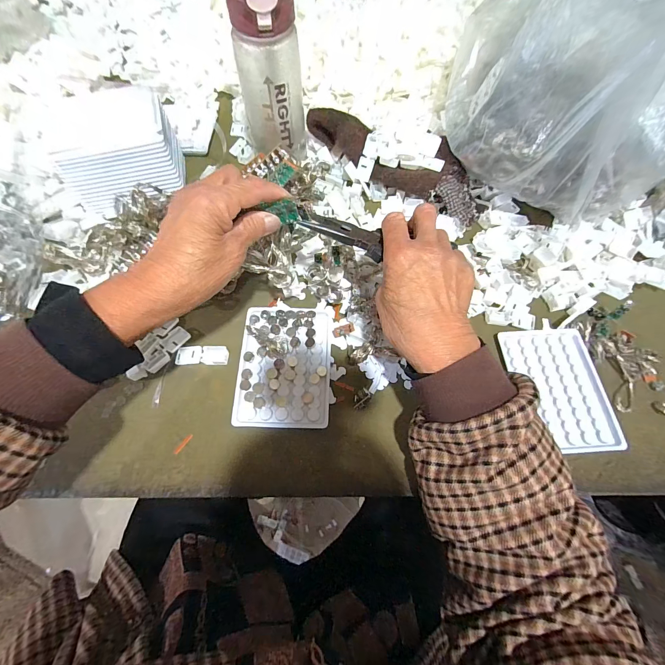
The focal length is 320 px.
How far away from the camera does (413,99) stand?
477mm

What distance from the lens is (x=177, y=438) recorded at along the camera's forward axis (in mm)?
311

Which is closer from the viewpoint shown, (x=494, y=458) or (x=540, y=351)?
(x=494, y=458)

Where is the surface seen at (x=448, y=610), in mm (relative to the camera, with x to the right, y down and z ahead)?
(99, 237, 269)

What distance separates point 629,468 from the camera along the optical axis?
12.11 inches

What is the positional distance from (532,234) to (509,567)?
367 mm

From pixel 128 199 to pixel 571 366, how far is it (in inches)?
20.96

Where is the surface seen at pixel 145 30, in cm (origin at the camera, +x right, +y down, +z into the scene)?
(-34.8, -56.2, 58.7)

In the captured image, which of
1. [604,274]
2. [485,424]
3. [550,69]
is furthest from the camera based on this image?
[604,274]

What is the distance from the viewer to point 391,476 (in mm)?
302

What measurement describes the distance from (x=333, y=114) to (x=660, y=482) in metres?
0.541

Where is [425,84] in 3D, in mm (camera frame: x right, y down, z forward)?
(140, -371, 473)

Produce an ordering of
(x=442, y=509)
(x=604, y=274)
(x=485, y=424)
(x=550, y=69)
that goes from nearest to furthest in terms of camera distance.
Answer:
(x=485, y=424) < (x=442, y=509) < (x=550, y=69) < (x=604, y=274)

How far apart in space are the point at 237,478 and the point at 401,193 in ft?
1.319

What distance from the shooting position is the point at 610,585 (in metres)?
0.226

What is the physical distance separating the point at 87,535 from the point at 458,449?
1106 millimetres

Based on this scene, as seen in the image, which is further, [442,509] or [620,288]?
[620,288]

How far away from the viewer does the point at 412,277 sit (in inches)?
10.01

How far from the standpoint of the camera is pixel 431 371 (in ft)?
0.810

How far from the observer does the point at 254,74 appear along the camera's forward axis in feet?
1.129

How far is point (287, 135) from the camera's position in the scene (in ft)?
1.342

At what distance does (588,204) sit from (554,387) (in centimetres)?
25.3

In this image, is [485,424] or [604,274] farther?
[604,274]
